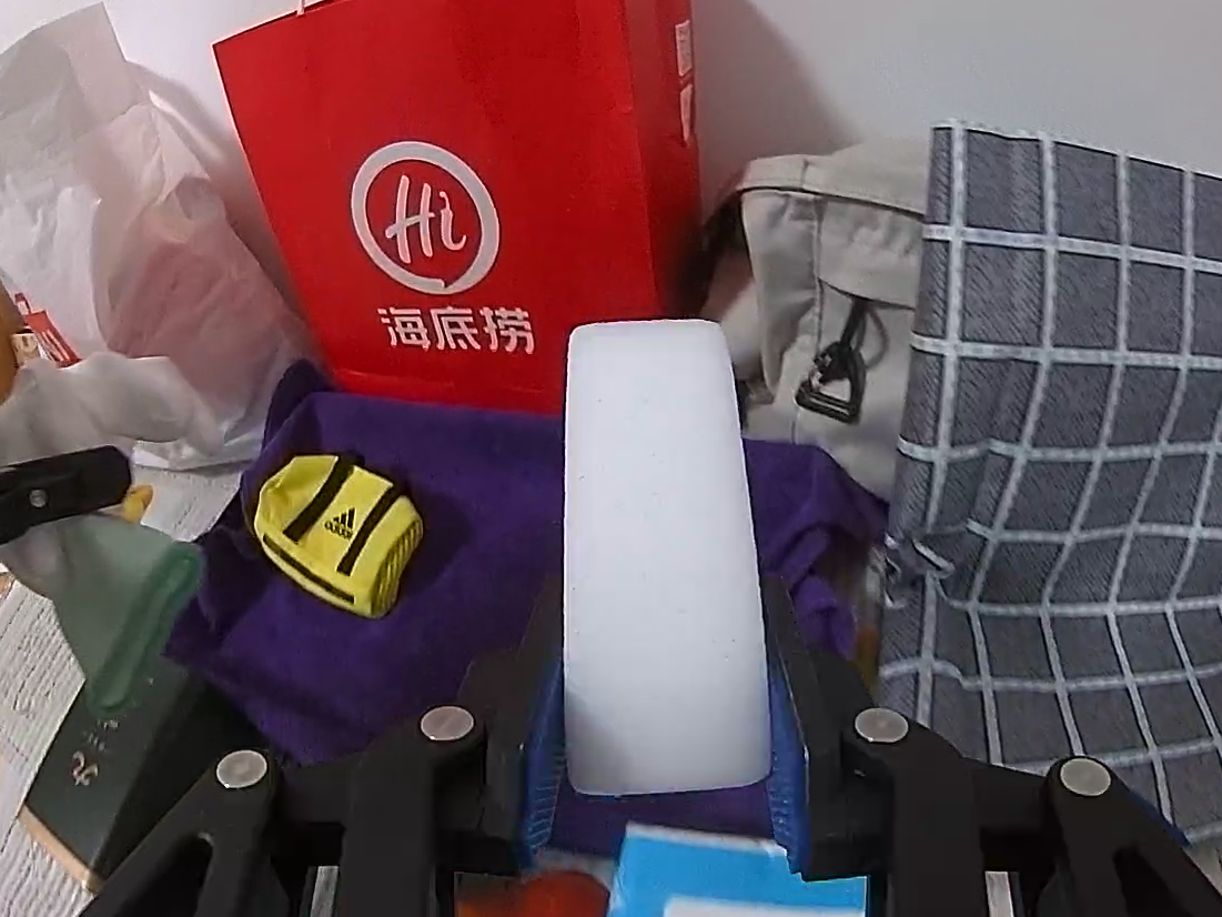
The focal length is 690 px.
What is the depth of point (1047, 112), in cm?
33.2
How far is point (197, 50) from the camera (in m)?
0.38
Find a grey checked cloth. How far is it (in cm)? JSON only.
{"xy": [1134, 340], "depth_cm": 23.3}
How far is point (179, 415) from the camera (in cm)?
18.0
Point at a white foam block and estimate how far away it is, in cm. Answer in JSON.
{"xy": [665, 655], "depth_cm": 9.2}
